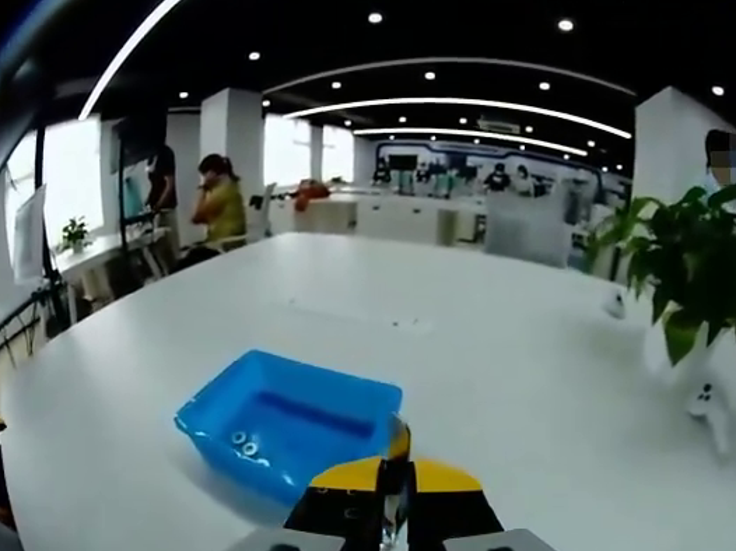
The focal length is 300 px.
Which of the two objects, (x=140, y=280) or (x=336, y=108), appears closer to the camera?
(x=140, y=280)

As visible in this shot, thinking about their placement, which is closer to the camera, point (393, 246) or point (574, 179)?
point (393, 246)

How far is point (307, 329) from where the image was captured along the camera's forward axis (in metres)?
0.435

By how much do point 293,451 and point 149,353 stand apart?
308mm

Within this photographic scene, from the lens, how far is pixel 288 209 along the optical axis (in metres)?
3.148

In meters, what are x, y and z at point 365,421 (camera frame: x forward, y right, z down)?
(0.249, -0.004, 0.133)

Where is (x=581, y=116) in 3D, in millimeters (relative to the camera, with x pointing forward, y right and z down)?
(3128, 3048, -2542)

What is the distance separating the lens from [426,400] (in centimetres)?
29.0

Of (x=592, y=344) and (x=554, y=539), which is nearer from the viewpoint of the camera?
(x=554, y=539)

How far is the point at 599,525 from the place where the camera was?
115 millimetres

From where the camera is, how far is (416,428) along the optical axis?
0.252 meters

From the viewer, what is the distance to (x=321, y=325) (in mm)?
450

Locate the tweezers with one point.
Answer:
(391, 508)

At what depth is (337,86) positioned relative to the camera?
3.909 metres

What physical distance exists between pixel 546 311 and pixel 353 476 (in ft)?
1.808

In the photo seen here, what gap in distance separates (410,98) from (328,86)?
132.1 cm

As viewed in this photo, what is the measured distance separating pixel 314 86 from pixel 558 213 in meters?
4.278

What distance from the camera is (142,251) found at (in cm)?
175.7
